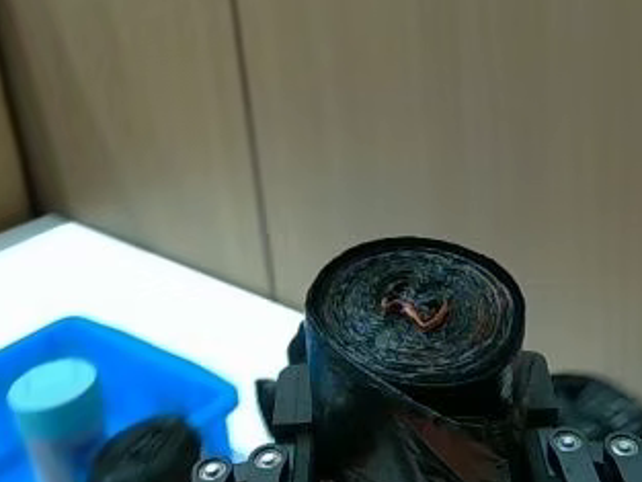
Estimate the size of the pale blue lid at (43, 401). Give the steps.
Actual size ≈ 4.7 cm
Opposite edges: (12, 406), (99, 393)
Size in pixels = √((99 − 12)² + (406 − 393)²) = 88 px
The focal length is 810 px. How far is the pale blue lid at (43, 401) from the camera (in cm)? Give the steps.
Distance from the camera = focal length × actual size ÷ size in pixels = 810 × 4.7 ÷ 88 = 43.3 cm
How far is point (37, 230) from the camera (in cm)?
90.0
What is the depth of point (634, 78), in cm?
44.3
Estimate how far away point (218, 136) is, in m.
0.70
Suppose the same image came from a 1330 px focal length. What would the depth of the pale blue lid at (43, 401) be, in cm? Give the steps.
Distance from the camera = focal length × actual size ÷ size in pixels = 1330 × 4.7 ÷ 88 = 71.0 cm
